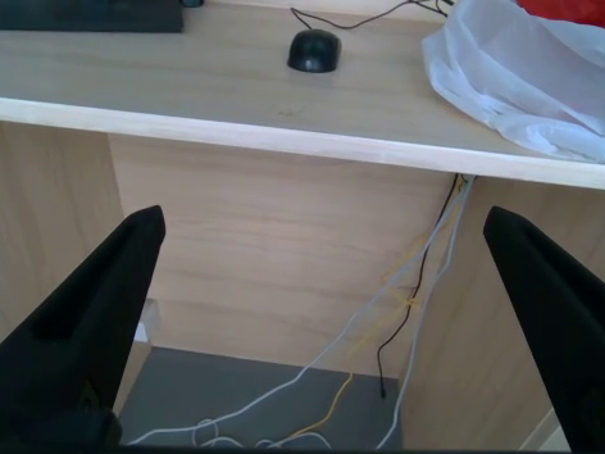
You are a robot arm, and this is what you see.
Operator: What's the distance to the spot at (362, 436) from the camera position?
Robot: approx. 1.037 metres
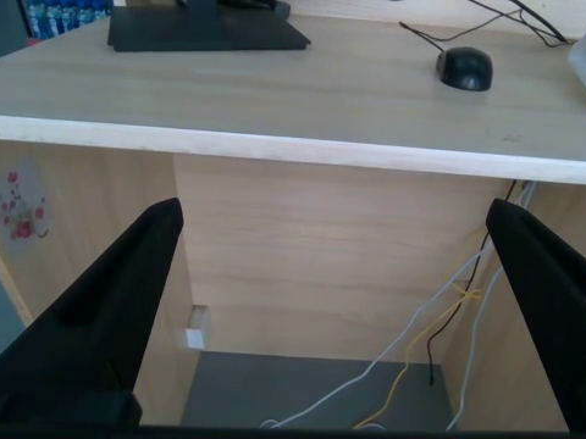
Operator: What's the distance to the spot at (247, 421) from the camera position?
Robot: approx. 1.018 metres
